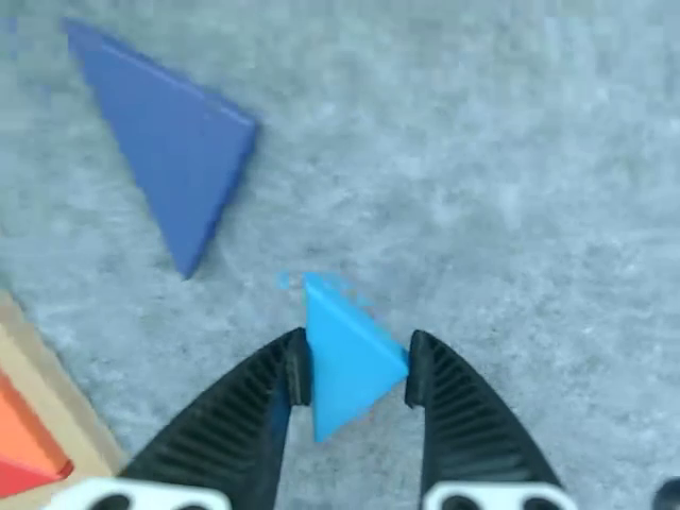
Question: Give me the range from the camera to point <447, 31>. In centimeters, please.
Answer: 11.0cm

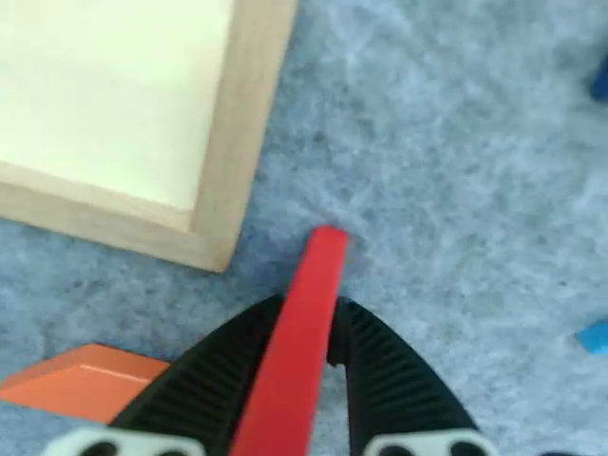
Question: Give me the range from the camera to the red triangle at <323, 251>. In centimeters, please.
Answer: 9.2cm

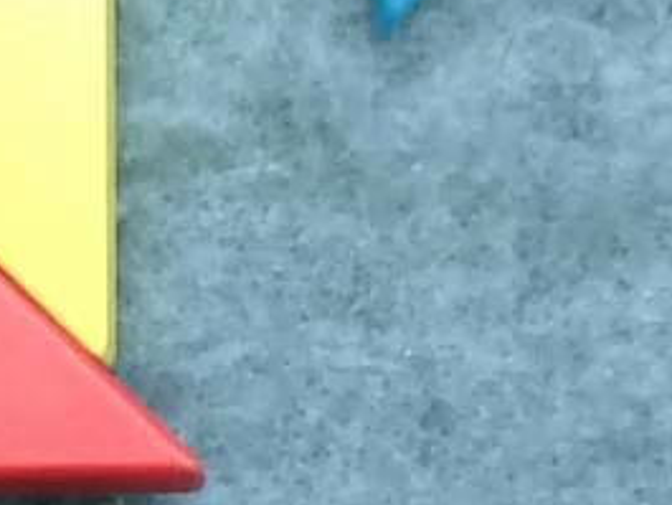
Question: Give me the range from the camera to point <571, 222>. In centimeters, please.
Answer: 14.2cm

